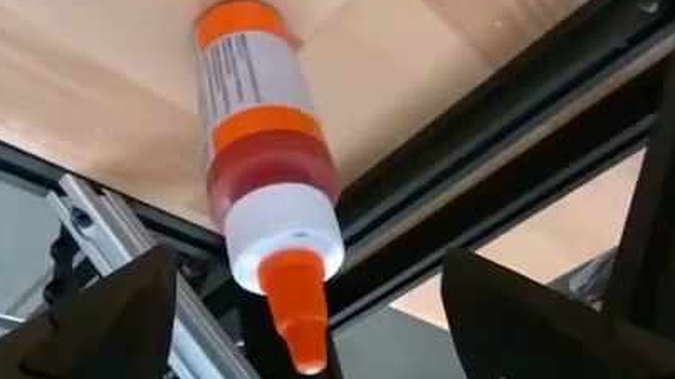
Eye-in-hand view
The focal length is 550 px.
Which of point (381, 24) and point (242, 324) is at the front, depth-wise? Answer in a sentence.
Point (381, 24) is nearer the lens.
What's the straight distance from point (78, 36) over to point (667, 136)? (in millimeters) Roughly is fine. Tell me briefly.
Around 191 millimetres.
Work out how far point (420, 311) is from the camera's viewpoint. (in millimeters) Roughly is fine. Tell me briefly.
381 millimetres.
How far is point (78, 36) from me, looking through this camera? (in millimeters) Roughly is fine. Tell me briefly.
Approximately 176 millimetres.
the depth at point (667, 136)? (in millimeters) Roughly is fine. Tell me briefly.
Roughly 179 millimetres from the viewpoint.
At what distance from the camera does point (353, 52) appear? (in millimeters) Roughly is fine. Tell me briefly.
Maybe 213 millimetres.
